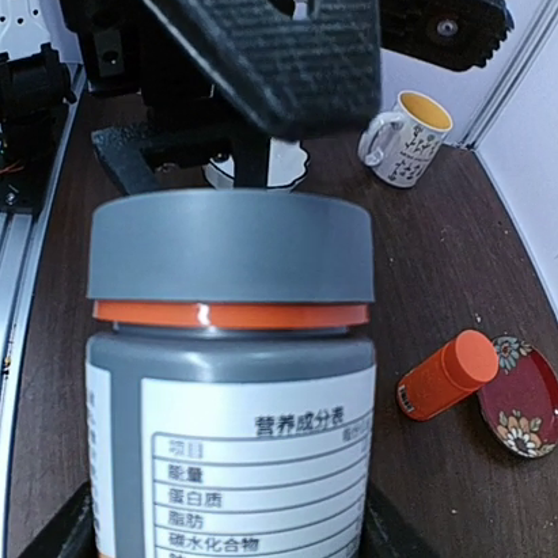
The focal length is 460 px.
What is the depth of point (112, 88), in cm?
15.5
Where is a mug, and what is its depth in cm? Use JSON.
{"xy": [418, 124], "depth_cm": 54.4}
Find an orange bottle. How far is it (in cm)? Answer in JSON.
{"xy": [463, 364], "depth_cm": 34.8}
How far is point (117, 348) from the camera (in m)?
0.06
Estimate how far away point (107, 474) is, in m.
0.06
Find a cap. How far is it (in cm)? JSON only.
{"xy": [179, 245], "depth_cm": 6.1}
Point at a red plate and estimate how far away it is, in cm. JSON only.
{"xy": [524, 412], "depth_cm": 44.4}
